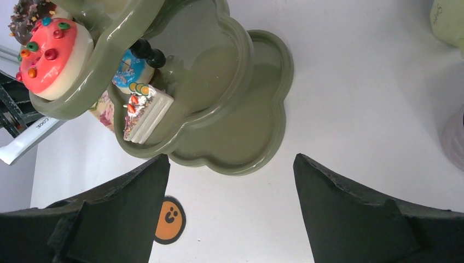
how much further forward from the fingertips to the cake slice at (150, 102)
4.6 in ahead.

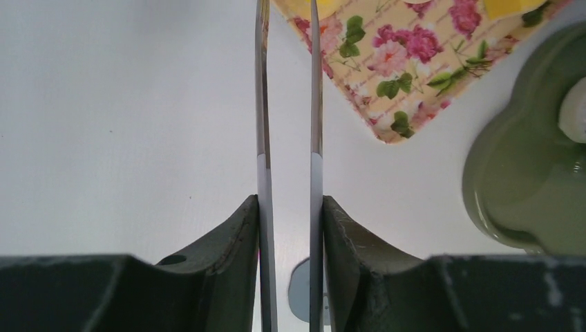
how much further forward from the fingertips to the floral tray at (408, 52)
7.0 in ahead.

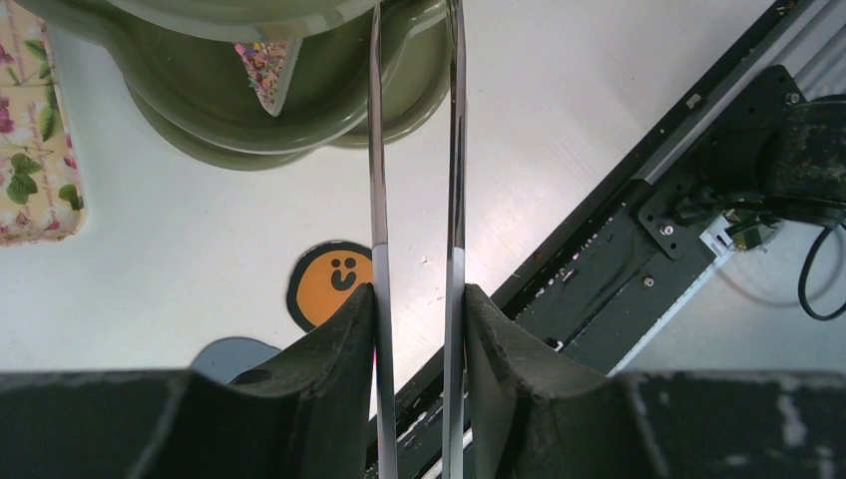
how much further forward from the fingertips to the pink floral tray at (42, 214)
5.6 in ahead.

